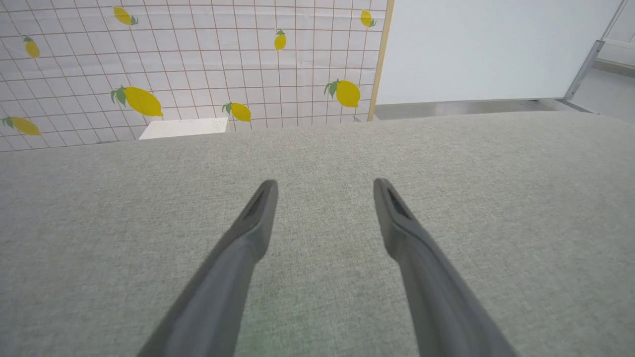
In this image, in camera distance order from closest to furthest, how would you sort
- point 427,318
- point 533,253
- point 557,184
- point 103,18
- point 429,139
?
point 427,318
point 533,253
point 557,184
point 429,139
point 103,18

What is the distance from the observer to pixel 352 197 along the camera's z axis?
175mm

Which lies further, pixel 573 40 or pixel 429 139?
pixel 573 40

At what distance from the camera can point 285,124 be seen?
0.793m

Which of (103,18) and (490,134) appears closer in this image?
(490,134)

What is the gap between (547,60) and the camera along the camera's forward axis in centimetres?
105.8

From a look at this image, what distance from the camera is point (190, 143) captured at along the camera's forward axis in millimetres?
237

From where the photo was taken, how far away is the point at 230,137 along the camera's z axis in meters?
0.249

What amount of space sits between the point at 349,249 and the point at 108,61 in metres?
0.766

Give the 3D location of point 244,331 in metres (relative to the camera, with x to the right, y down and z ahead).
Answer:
(-0.031, 0.072, 0.104)

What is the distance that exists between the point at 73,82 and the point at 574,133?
3.328 feet

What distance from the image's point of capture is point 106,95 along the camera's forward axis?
0.631 metres

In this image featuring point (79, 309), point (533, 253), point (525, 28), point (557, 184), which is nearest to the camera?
point (79, 309)

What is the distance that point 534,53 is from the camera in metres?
1.022

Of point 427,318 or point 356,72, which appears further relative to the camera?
point 356,72

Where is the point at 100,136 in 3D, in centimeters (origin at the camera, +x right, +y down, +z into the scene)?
(-63.8, -9.7, 69.6)

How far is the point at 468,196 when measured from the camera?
182mm

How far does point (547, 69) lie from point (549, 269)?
1451 mm

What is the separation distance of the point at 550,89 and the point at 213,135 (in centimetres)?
162.7

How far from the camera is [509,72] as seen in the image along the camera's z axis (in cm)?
106.1

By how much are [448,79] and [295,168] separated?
108.0 cm

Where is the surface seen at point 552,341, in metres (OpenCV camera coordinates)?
(0.110, 0.081, 0.104)

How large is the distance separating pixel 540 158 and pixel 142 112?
2.818ft
